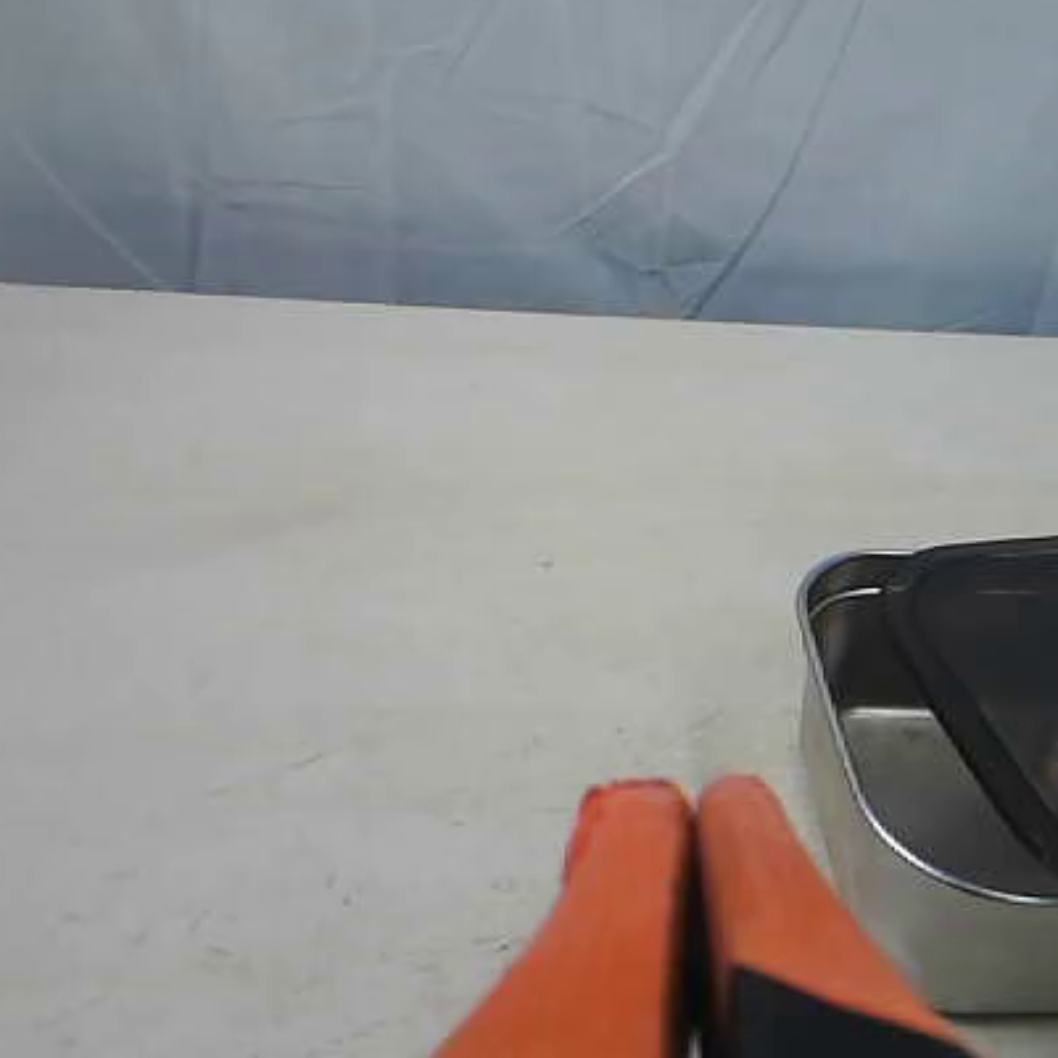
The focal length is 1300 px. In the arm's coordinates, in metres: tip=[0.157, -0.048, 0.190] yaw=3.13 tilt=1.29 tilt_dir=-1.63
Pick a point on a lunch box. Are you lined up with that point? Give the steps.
Lunch box: at (1001, 922)
Spot straight below the gripper: below the picture
Offset right in the picture ≈ 0.111 m
Offset up in the picture ≈ 0.132 m
Picture right, in the arm's axes = (cos(yaw), sin(yaw)) = (cos(3.13), sin(3.13)) = (-1.000, 0.012)
Picture up, in the arm's axes = (-sin(yaw), cos(yaw)) = (-0.012, -1.000)
Move = offset right × picture right + offset up × picture up = 0.111 × (-1.000, 0.012) + 0.132 × (-0.012, -1.000) = (-0.113, -0.131) m
Goal = tip + move = (0.157, -0.048) + (-0.113, -0.131) = (0.044, -0.179) m
Length of the move = √((-0.113)² + (-0.131)²) = 0.173 m
Lined up (within 0.02 m)? 0.173 ≥ 0.02, so no
